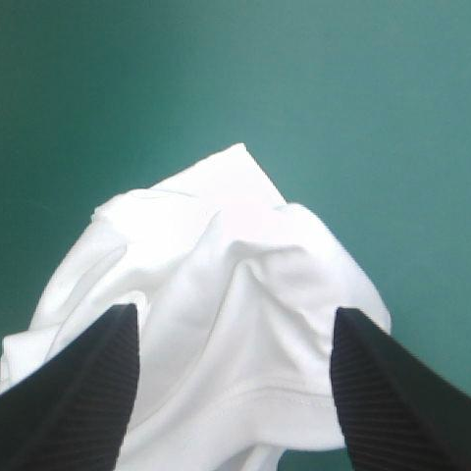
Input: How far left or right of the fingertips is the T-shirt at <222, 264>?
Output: left by 0.4 centimetres
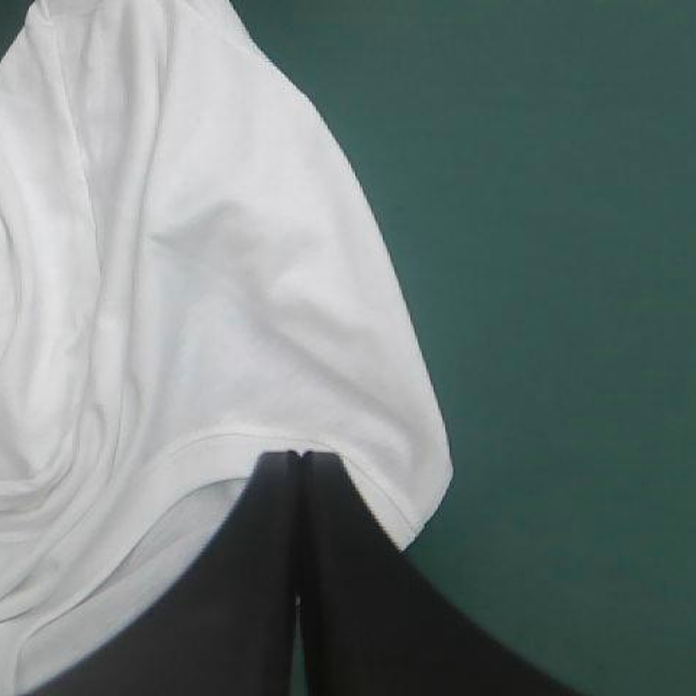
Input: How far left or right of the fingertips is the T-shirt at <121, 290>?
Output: left by 8.2 centimetres
